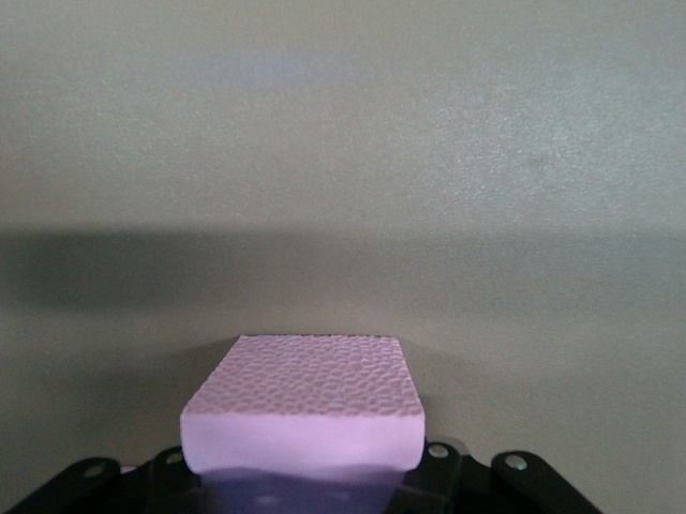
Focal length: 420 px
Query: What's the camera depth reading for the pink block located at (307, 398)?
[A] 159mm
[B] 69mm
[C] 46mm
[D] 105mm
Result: [D]
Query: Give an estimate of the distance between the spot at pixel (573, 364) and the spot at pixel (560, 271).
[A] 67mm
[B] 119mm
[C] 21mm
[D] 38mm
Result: [D]
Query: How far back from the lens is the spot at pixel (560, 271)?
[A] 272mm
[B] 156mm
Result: [B]
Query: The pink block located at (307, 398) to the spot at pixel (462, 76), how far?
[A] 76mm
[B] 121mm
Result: [B]
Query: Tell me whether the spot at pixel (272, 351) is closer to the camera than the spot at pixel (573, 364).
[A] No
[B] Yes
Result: [B]
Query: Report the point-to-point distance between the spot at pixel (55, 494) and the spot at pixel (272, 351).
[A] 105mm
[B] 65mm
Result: [B]
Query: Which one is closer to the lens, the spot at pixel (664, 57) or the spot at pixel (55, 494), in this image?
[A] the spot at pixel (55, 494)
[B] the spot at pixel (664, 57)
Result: [A]
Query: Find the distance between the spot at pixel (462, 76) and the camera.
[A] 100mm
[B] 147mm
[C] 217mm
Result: [B]
